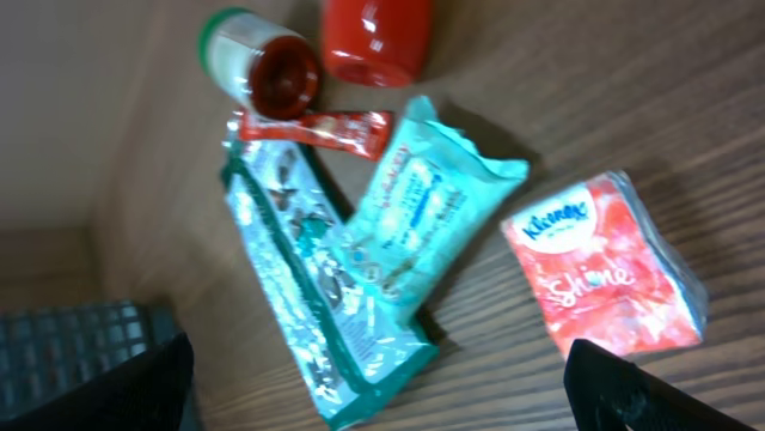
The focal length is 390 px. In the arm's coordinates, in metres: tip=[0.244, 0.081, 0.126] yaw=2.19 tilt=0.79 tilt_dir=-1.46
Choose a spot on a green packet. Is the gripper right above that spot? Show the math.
Green packet: at (360, 357)
Where the gripper would land: (539, 278)
Gap right in the image ≈ -0.126 m
Gap up in the image ≈ -0.078 m
Image right, in the arm's axes = (cos(yaw), sin(yaw)) = (cos(2.19), sin(2.19)) = (-0.580, 0.814)
Image up, in the arm's axes = (-sin(yaw), cos(yaw)) = (-0.814, -0.580)
Move = gap right · image right + gap up · image up = -0.126 · (-0.580, 0.814) + (-0.078) · (-0.814, -0.580) = (0.137, -0.057) m
New position = tip + move = (0.244, 0.081) + (0.137, -0.057) = (0.381, 0.024) m
Distance to move = √(0.137² + (-0.057)²) = 0.148 m
Lined up (within 0.02 m)? 0.148 ≥ 0.02, so no
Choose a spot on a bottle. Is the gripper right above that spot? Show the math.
Bottle: at (256, 55)
Where the gripper would land: (539, 278)
Gap right in the image ≈ -0.176 m
Gap up in the image ≈ 0.128 m
Image right, in the arm's axes = (cos(yaw), sin(yaw)) = (cos(2.19), sin(2.19)) = (-0.580, 0.814)
Image up, in the arm's axes = (-sin(yaw), cos(yaw)) = (-0.814, -0.580)
Move = gap right · image right + gap up · image up = -0.176 · (-0.580, 0.814) + 0.128 · (-0.814, -0.580) = (-0.002, -0.218) m
New position = tip + move = (0.244, 0.081) + (-0.002, -0.218) = (0.242, -0.137) m
Distance to move = √((-0.002)² + (-0.218)²) = 0.218 m
Lined up (within 0.02 m)? 0.218 ≥ 0.02, so no
